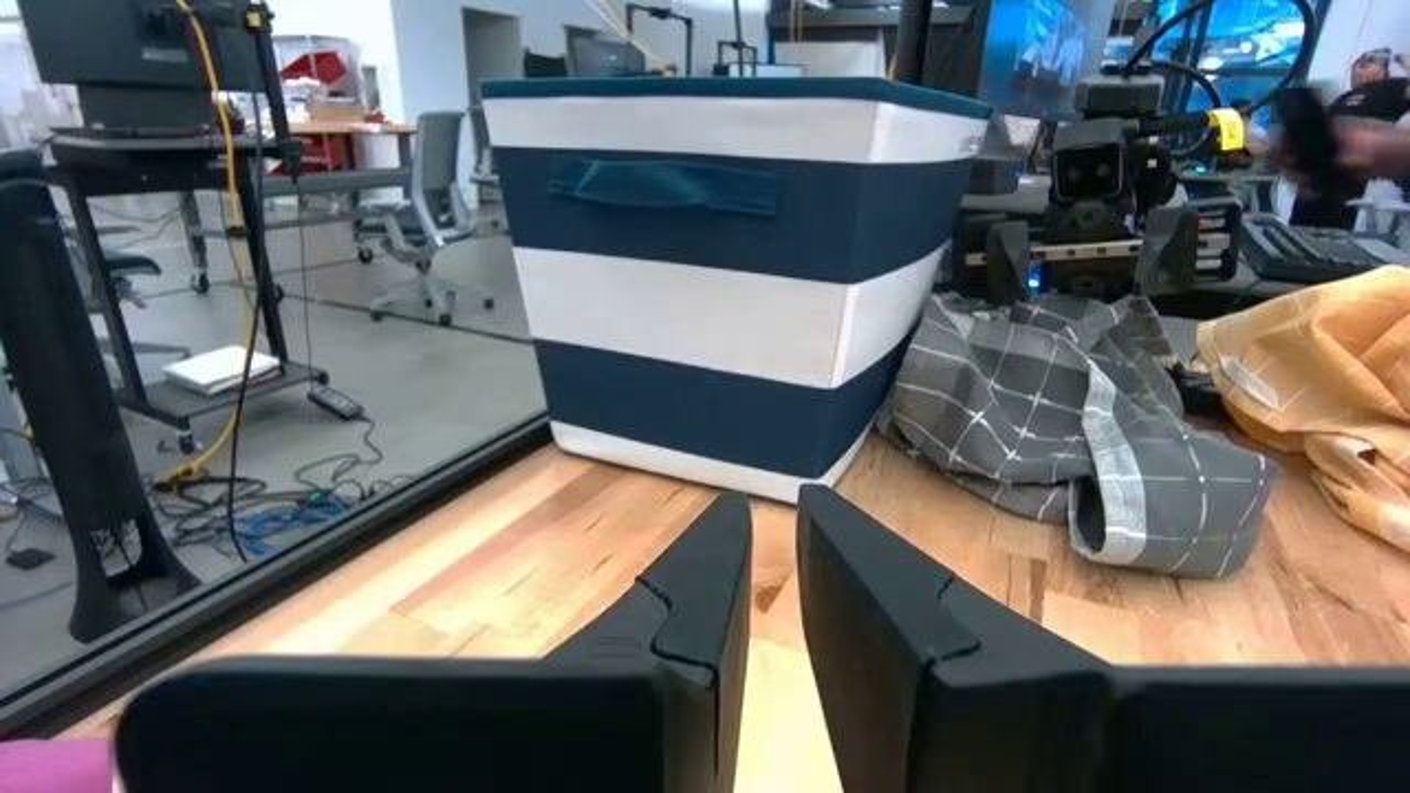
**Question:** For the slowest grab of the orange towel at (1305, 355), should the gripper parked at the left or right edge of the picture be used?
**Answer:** left

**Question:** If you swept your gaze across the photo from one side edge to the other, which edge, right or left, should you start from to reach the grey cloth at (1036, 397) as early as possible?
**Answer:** right

